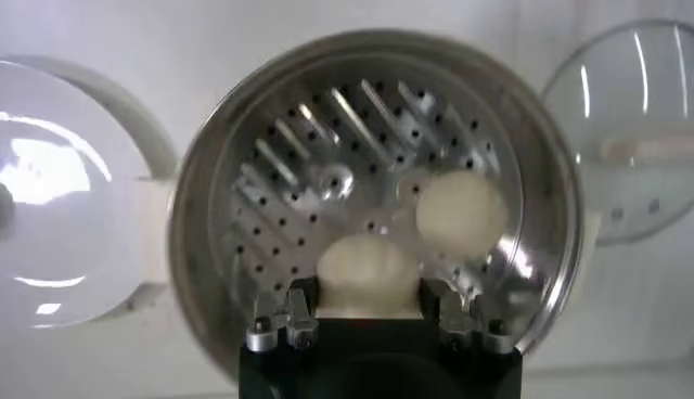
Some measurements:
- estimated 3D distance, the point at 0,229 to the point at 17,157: 9.6 centimetres
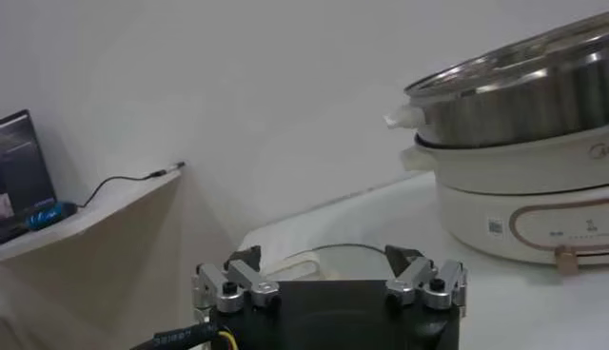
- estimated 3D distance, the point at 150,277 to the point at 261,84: 62.5 centimetres
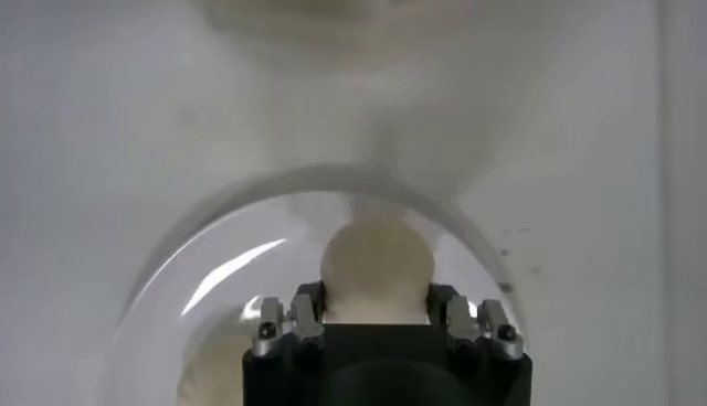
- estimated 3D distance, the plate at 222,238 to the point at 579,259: 31.2 centimetres
